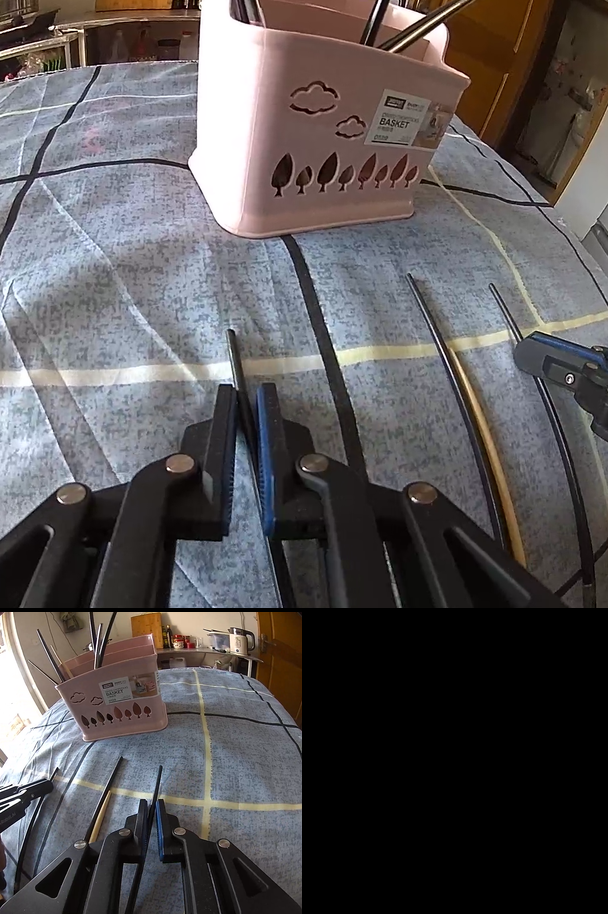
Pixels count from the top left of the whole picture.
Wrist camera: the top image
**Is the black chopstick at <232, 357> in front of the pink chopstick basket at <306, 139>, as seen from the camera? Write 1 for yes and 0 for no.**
1

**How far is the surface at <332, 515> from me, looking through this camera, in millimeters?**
63

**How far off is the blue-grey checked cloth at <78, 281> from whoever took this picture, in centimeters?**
13

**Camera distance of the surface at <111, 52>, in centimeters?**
93

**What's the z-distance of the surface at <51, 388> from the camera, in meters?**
0.10

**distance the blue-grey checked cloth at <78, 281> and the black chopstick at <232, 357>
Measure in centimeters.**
8

